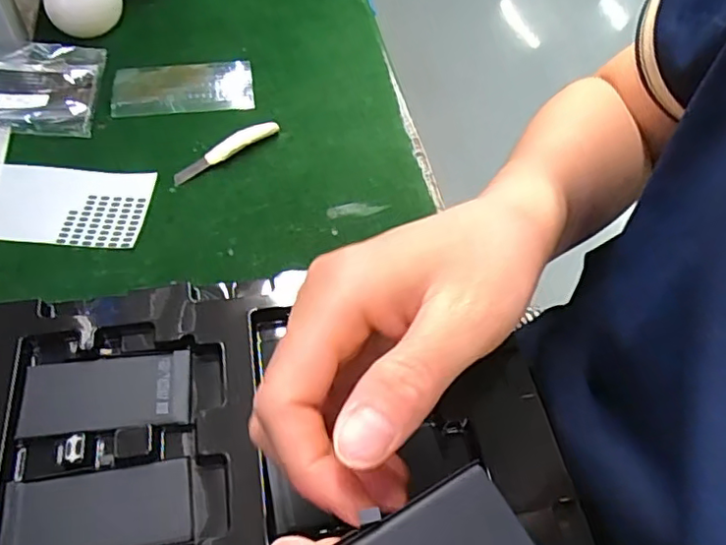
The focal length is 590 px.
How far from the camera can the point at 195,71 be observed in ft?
1.56

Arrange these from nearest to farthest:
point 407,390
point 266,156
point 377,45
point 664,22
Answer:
point 407,390
point 664,22
point 266,156
point 377,45

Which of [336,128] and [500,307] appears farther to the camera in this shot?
[336,128]

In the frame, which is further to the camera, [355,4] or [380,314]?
[355,4]

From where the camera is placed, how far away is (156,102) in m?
0.46

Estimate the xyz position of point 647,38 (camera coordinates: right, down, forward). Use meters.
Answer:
(0.155, -0.128, 0.335)

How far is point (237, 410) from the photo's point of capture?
26.7 cm

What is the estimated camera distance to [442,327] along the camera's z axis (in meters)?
0.18

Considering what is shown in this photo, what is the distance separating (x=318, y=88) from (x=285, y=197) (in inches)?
4.99

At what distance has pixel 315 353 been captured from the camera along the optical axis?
0.17 m

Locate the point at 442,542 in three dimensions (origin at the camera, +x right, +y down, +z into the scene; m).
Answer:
(0.021, 0.070, 0.156)

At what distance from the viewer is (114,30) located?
0.49 m

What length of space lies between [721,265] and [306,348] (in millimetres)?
151

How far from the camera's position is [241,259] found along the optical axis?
14.66 inches

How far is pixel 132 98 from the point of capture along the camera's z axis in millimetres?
465

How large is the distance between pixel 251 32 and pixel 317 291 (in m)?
0.40

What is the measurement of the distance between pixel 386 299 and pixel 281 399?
0.143ft

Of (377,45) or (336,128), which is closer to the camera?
(336,128)

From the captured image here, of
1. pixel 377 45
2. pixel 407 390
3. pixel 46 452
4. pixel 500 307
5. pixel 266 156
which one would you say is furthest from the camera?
pixel 377 45

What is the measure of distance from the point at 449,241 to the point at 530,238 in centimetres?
3.2

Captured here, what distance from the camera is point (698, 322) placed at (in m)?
0.22

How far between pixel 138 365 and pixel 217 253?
0.11 metres

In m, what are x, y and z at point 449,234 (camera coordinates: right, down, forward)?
(0.028, -0.013, 0.199)
